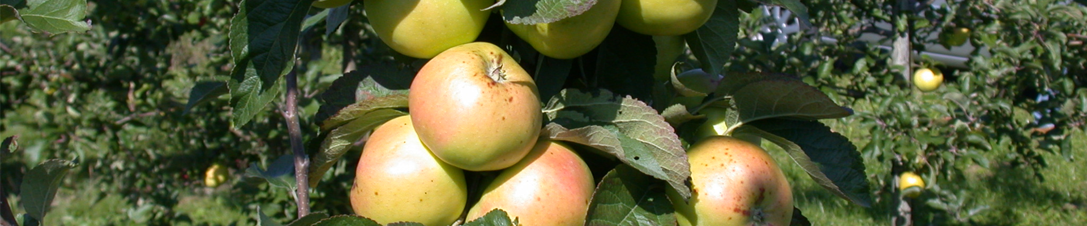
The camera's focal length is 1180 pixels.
Give me the range from the camera to the apple near [475, 108]. In inches, please. Reply in plain English. -> The distance from the camera to the apple near [475, 108] is 24.3 in.
Checking: how far is the apple near [475, 108] from the green leaf near [621, 133]? In inches, please. Reply in plain English. -> Straight-line distance, the apple near [475, 108] to the green leaf near [621, 133]: 3.9 in.
From this vantage point, how far off is the green leaf near [621, 133]? In inches, please. Reply in plain English. -> In this image, the depth of the green leaf near [621, 133] is roughly 26.6 in.
